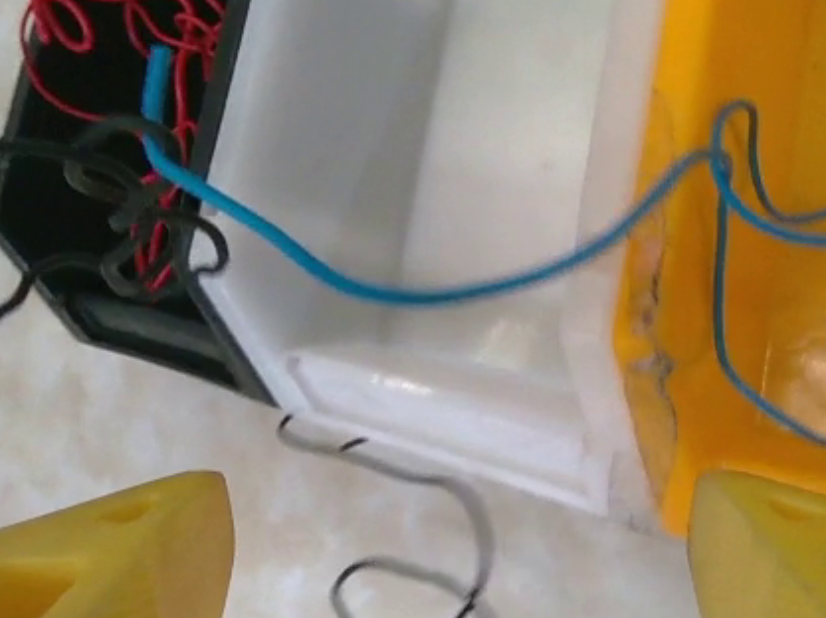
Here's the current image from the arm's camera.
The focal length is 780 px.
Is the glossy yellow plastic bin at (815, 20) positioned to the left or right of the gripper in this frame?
right
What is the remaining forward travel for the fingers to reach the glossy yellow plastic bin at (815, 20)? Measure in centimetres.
13.8
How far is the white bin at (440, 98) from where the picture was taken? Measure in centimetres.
27.0
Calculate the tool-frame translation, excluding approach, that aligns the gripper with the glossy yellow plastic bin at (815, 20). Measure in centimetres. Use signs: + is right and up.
(9.5, 3.0)
